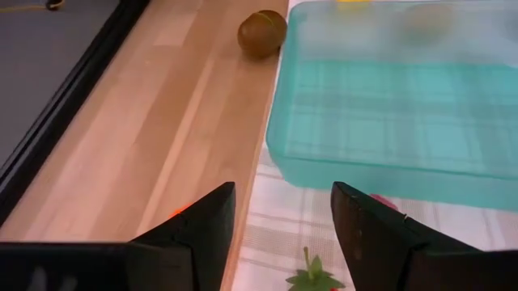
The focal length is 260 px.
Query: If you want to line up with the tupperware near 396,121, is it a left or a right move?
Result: right
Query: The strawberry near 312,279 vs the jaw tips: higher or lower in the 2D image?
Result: lower
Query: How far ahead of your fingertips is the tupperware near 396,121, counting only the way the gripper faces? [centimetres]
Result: 16.0 cm
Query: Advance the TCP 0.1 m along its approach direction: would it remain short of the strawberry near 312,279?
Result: no
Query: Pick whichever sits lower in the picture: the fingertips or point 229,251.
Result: point 229,251
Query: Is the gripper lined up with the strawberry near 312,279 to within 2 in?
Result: no
